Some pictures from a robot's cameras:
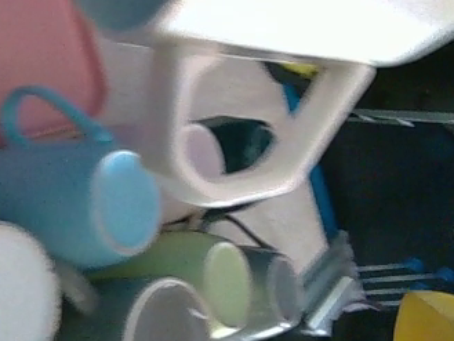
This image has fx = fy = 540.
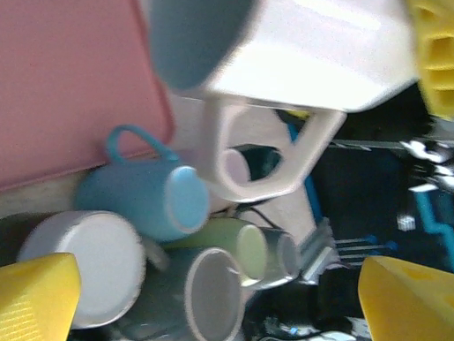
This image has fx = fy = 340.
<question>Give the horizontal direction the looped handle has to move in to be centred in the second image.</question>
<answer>right</answer>
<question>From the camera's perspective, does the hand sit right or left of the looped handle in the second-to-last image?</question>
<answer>right</answer>
